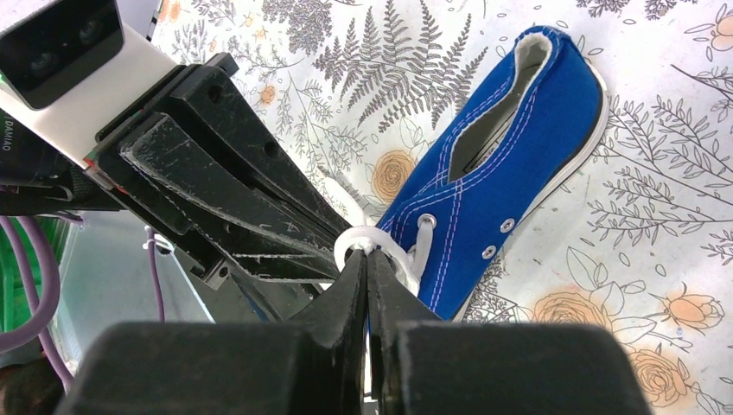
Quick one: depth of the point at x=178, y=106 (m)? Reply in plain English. Looking through the camera, the point at x=178, y=106 is about 0.150 m away.
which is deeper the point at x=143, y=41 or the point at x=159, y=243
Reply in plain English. Of the two, the point at x=143, y=41 and the point at x=159, y=243, the farther is the point at x=159, y=243.
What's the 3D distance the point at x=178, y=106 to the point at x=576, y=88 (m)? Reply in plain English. A straight line from the point at x=178, y=106 to the point at x=576, y=88 would be 0.178 m long.
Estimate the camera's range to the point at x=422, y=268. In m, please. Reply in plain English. The camera sees the point at x=422, y=268 at a depth of 0.192 m.
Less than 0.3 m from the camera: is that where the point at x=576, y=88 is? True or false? true
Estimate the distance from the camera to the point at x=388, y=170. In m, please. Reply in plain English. From the lens, the point at x=388, y=170 is about 0.282 m away.
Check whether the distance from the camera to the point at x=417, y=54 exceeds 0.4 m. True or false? false
